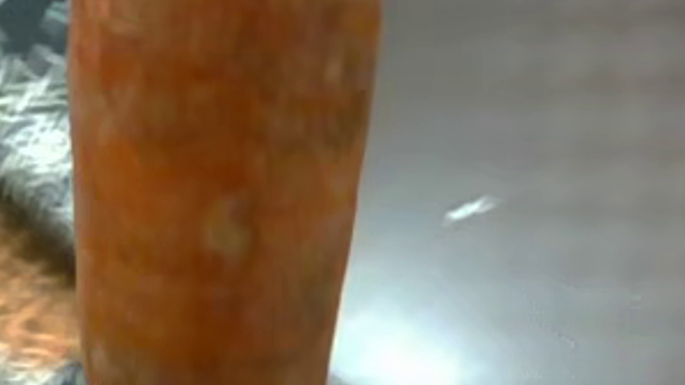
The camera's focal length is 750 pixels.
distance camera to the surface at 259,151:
6.7 cm
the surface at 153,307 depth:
7.0 cm
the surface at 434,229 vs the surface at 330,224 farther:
the surface at 434,229
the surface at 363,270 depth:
22.1 cm
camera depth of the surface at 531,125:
21.1 cm
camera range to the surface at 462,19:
20.1 cm
